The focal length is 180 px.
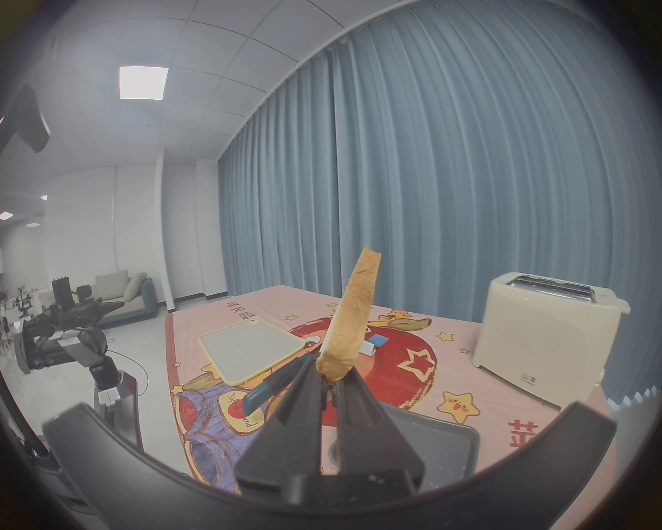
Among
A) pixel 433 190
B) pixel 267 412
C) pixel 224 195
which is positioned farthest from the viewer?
pixel 224 195

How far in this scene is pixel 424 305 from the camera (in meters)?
0.915

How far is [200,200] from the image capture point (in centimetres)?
286.8

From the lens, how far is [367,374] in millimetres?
278

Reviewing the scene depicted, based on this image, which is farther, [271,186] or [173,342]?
[271,186]

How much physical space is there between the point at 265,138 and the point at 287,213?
108.0 cm

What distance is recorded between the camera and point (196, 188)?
2.793 metres

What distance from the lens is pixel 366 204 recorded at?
3.407ft

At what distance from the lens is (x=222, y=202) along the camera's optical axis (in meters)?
2.867

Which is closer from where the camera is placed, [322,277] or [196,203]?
[322,277]

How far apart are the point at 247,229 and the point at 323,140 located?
1.547 metres

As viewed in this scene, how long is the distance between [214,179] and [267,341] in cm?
388.4

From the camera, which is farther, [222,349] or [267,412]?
[222,349]

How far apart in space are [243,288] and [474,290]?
9.151ft

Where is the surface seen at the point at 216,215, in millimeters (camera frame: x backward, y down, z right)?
(-3080, -958, -2242)

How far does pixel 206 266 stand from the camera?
9.996 ft

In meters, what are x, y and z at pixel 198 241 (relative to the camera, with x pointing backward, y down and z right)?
(-2.917, -0.451, -2.526)

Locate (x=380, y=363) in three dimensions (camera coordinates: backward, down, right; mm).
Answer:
(-303, 186, 92)

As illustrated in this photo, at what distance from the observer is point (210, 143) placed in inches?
92.44

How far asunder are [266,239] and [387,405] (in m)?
1.951

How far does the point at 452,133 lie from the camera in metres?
0.644

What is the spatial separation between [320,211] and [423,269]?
0.818 m

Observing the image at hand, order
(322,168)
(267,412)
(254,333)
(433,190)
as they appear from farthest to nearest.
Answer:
(322,168) > (433,190) > (254,333) > (267,412)
